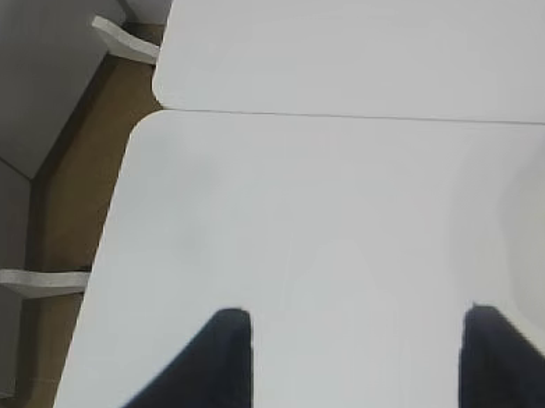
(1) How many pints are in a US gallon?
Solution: 8 pints
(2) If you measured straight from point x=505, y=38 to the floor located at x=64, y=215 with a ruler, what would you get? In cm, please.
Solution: ~107.1 cm.
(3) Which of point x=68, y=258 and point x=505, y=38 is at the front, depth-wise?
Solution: Point x=505, y=38.
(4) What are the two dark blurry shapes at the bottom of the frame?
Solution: They look like the gripper's own fingers, out of focus.
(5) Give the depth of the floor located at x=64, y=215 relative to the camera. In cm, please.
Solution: ~141.4 cm.
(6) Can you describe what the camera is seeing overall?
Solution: The view looks down on white tabletops with rounded corners, with a straight seam running between two of them. A brown floor and pale grey furniture parts show on the left. Two dark, blurry gripper fingers poke in at the bottom, and a pale curved shape sits at the right edge.
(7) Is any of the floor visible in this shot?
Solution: Yes, a strip of brown floor shows on the left.
